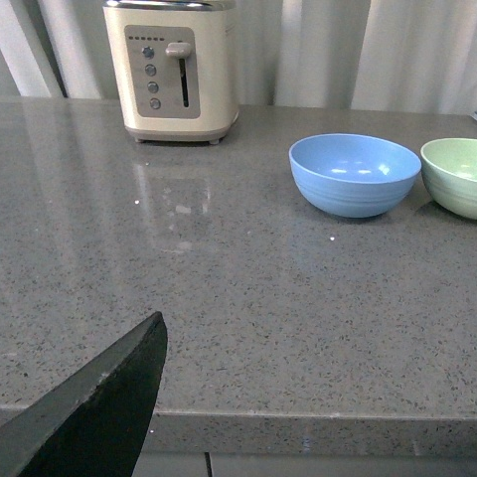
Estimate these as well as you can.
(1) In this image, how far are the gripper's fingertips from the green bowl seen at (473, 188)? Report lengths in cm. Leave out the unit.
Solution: 32
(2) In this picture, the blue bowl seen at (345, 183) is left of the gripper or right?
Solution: right
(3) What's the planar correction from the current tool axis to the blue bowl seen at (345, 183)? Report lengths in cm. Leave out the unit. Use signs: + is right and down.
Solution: [4, 6]
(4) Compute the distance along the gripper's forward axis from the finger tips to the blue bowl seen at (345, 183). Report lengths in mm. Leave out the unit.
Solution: 255
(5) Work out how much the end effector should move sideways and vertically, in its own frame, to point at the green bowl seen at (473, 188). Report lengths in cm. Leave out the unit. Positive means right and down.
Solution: [16, 7]
